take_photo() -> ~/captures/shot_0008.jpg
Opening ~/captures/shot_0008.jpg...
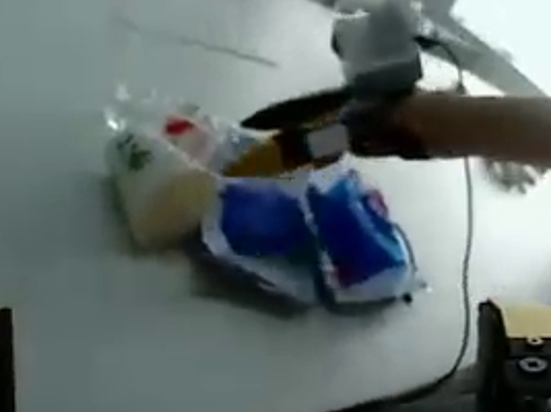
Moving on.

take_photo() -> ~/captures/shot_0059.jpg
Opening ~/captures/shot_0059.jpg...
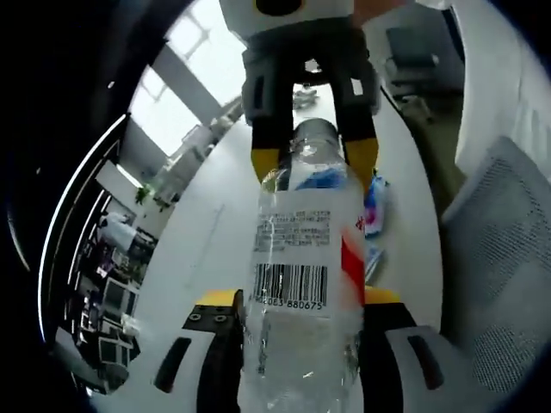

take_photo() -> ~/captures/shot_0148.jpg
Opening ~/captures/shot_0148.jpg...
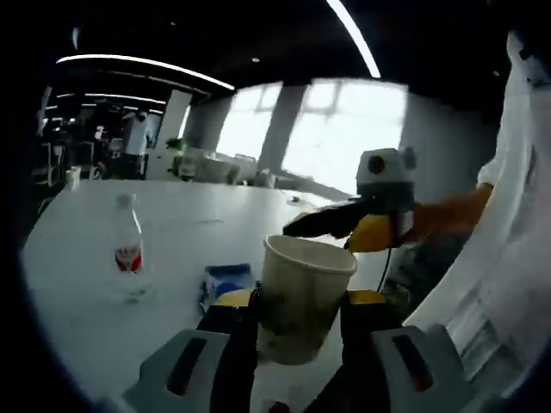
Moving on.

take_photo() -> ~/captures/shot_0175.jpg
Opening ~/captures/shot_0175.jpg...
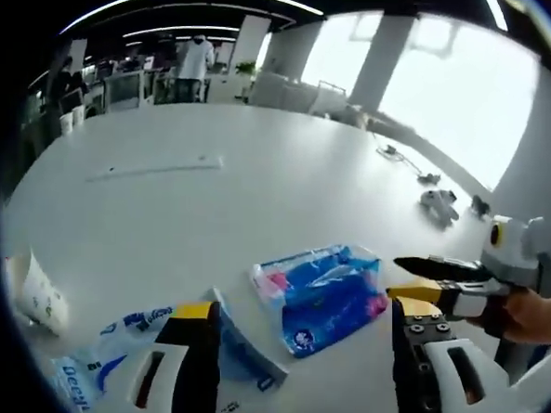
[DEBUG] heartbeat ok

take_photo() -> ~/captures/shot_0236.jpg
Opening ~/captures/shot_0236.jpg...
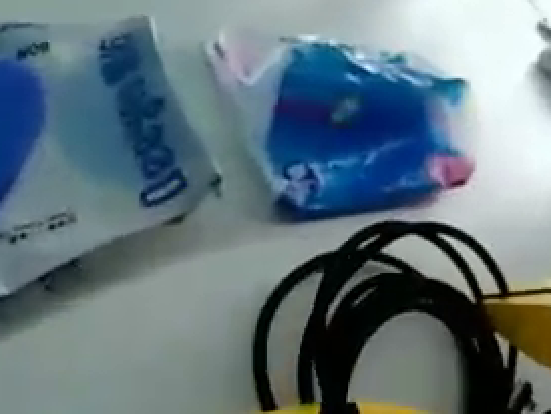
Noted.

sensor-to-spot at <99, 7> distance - 0.186 m.
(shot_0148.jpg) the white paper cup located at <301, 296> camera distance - 0.083 m.
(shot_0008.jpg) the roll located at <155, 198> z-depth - 0.312 m.
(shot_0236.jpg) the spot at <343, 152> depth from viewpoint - 0.195 m.
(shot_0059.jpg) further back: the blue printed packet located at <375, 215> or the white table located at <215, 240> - The white table.
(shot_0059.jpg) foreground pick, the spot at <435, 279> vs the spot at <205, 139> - The spot at <435, 279>.
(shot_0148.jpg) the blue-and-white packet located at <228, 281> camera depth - 0.332 m.
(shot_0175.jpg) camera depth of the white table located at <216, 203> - 0.278 m.
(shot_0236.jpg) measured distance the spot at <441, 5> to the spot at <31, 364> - 0.480 m.
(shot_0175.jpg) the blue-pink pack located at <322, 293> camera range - 0.167 m.
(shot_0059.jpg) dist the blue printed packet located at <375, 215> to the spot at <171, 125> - 4.019 m.
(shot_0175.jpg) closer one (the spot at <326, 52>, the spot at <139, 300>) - The spot at <139, 300>.
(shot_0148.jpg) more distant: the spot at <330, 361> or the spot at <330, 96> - The spot at <330, 96>.
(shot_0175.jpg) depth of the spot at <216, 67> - 3.981 m.
